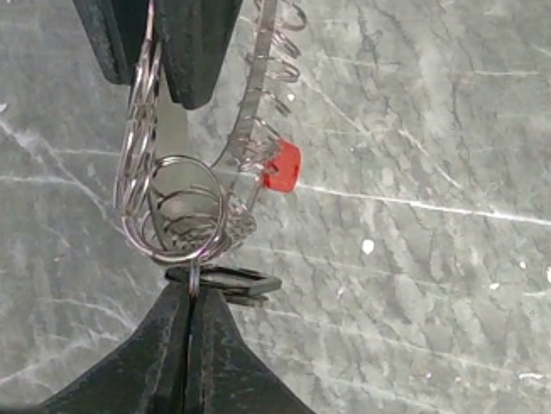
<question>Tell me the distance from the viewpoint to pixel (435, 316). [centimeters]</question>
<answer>around 35.9 cm</answer>
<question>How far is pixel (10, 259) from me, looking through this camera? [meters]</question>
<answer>around 0.430 m</answer>
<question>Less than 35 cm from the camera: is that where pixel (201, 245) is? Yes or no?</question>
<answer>yes</answer>
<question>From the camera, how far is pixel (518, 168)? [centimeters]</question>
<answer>around 35.6 cm</answer>
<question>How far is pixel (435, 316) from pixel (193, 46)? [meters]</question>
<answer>around 0.271 m</answer>
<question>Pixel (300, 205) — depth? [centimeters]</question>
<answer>around 38.4 cm</answer>
